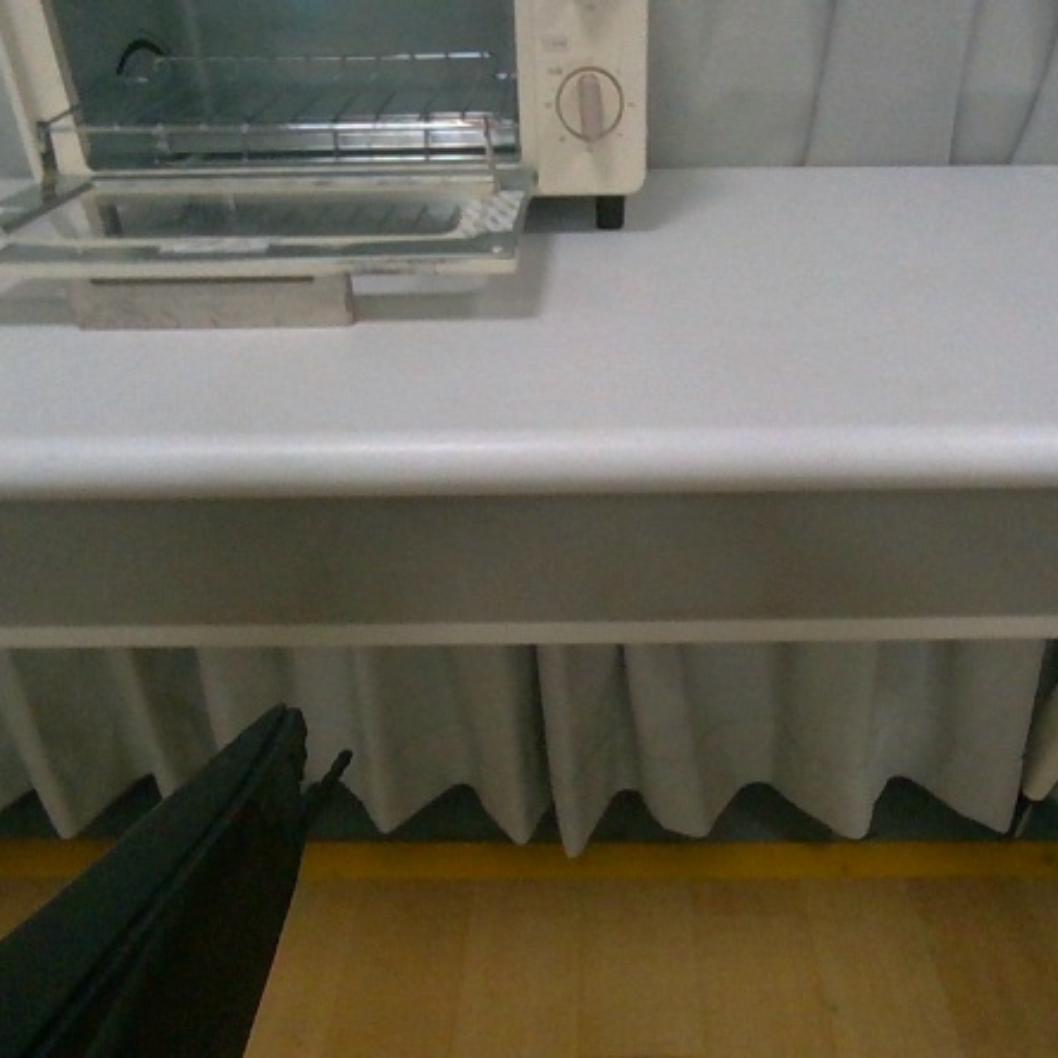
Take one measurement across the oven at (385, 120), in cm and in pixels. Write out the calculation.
Actual size ~ 36.6 cm
Opposite edges: (20, 120), (644, 120)
Size in the image = 644 - 20 = 624 px
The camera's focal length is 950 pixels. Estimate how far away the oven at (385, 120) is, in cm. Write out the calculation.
Depth = focal length * actual size / size in the image = 950 * 36.6 / 624 = 55.7 cm
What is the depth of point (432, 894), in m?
0.92
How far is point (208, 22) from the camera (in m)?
0.64
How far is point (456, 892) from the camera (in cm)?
92.5
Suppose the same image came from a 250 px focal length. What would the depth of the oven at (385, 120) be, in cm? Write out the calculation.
Depth = focal length * actual size / size in the image = 250 * 36.6 / 624 = 14.7 cm
